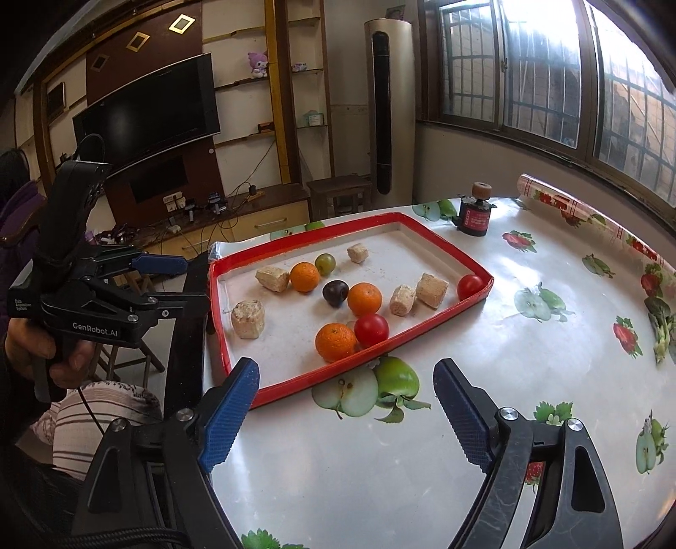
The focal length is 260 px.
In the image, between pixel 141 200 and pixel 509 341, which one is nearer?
pixel 509 341

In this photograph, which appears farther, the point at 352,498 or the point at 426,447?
the point at 426,447

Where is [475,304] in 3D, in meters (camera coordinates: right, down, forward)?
(0.156, 0.016, 0.283)

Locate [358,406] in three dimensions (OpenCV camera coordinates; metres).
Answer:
(0.012, 0.096, 0.201)

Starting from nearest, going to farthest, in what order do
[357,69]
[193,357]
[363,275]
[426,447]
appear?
[426,447], [193,357], [363,275], [357,69]

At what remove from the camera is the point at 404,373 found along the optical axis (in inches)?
8.73

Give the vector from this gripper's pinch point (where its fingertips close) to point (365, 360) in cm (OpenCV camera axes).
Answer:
(1.7, 2.4, 9.1)

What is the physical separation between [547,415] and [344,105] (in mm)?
2361

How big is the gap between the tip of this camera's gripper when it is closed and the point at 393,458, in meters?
0.101

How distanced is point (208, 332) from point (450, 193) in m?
2.001

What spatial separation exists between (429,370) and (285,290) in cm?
18.6

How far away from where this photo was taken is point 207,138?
1.551m

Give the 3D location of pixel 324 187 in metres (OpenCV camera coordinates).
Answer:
(-0.126, -0.646, 1.537)

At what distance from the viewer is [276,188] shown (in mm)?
1976

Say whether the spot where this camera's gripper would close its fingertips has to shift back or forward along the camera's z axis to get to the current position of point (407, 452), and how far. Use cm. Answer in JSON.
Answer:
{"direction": "forward", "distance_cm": 3.6}

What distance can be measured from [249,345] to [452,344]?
20.4cm

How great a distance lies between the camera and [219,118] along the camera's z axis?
59.33 inches

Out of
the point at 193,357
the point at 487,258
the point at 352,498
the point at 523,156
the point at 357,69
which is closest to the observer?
the point at 352,498

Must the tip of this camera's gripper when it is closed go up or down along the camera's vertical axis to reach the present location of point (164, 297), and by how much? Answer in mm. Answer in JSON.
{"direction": "up", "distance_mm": 32}

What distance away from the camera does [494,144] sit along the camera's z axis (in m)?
1.248

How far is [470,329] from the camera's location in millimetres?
254

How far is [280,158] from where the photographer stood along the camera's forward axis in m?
1.871

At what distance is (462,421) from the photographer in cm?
8.1

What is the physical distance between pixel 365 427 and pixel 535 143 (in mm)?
1722

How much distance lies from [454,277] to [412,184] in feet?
6.387

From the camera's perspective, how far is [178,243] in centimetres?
153.8

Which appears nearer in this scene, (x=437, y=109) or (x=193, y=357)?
(x=193, y=357)
